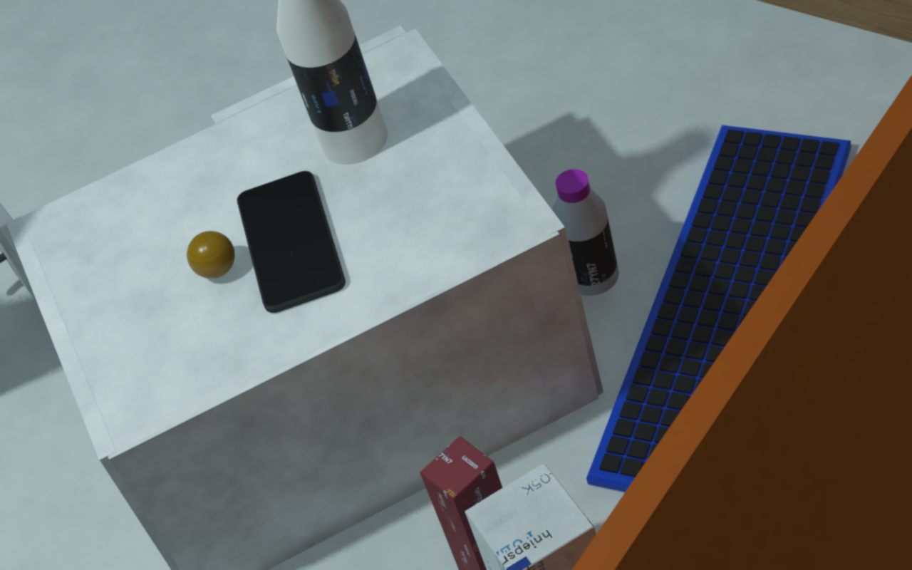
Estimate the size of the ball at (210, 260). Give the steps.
True size ≈ 3.8 cm
Opposite edges: (210, 231), (210, 278)
Size in pixels = 278 - 231 = 47 px
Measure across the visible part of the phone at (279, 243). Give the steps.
True size ≈ 6.9 cm
Opposite edges: (250, 253), (329, 229)
Size in pixels = √((329 - 250)² + (253 - 229)²) = 83 px
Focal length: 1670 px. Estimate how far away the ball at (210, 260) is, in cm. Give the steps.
Distance = focal length × true size / size in pixels = 1670 × 3.8 / 47 = 135.0 cm
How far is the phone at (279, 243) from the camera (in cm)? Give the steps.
Distance = focal length × true size / size in pixels = 1670 × 6.9 / 83 = 138.8 cm
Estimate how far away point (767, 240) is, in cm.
156.7
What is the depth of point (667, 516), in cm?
91.4
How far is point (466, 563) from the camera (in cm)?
135.6
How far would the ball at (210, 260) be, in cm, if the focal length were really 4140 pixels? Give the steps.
Distance = focal length × true size / size in pixels = 4140 × 3.8 / 47 = 334.7 cm
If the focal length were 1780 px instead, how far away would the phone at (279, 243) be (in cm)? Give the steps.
Distance = focal length × true size / size in pixels = 1780 × 6.9 / 83 = 148.0 cm
